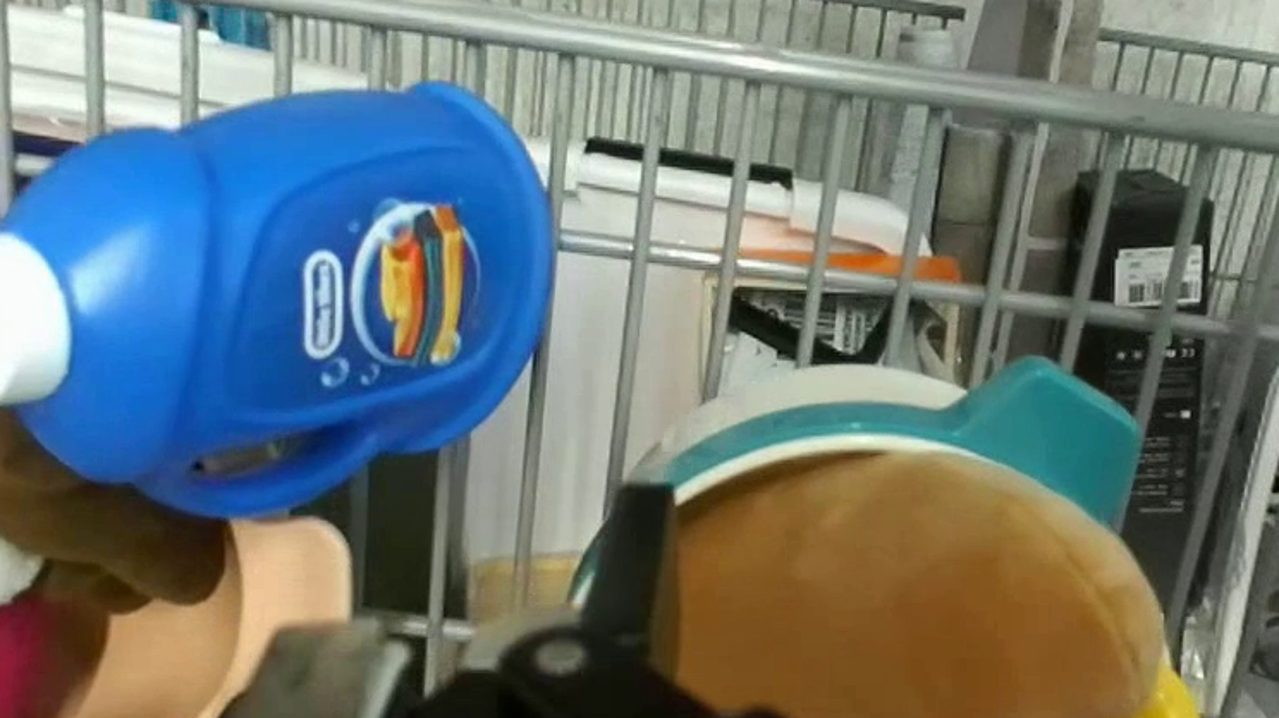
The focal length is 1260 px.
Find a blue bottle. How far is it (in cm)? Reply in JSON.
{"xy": [246, 299], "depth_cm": 19.7}
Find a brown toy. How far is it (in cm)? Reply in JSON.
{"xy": [918, 608], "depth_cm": 20.5}
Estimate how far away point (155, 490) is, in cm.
21.1
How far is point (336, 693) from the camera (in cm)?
10.5
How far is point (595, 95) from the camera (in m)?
0.889
